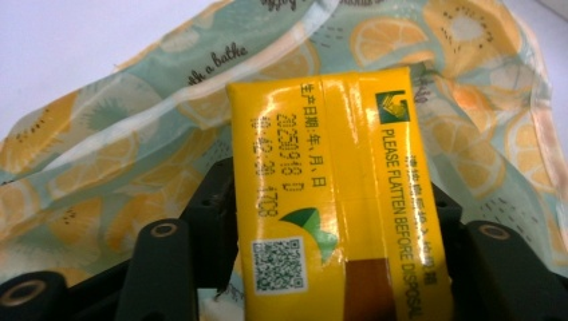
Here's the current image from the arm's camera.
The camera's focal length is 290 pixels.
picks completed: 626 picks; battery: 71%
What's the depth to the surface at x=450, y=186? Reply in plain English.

The picture puts the surface at x=450, y=186 at a depth of 0.11 m.

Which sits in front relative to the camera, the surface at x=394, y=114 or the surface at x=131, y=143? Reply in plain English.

Comparing how far the surface at x=394, y=114 and the surface at x=131, y=143 are from the camera, the nearer is the surface at x=394, y=114.

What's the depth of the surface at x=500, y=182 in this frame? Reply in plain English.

The distance between the camera and the surface at x=500, y=182 comes out to 0.10 m.

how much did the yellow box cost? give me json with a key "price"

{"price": "can't tell from the photo"}

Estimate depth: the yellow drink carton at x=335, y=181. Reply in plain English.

The z-distance from the camera to the yellow drink carton at x=335, y=181 is 0.06 m.

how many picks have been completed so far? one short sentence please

626 picks have been completed so far.

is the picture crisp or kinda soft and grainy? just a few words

a bit soft and grainy

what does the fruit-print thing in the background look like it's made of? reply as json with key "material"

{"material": "thin fabric or soft plastic"}

